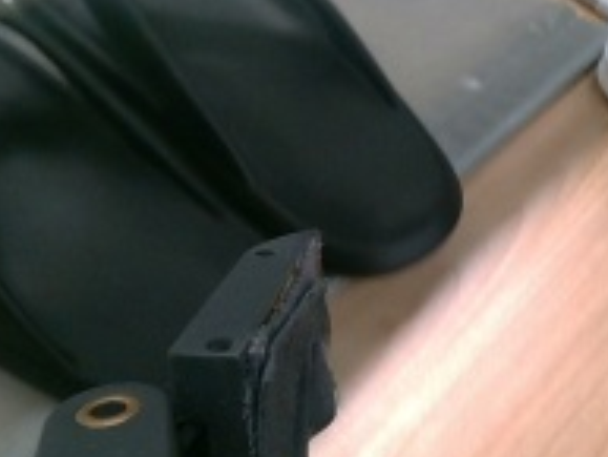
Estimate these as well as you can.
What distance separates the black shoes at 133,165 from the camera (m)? 0.296 m, roughly.
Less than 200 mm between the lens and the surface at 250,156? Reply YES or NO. NO
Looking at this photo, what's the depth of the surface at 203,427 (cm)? The surface at 203,427 sits about 7.6 cm away.
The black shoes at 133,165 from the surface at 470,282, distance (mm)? That's roughly 150 mm.
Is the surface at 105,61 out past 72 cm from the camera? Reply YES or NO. NO
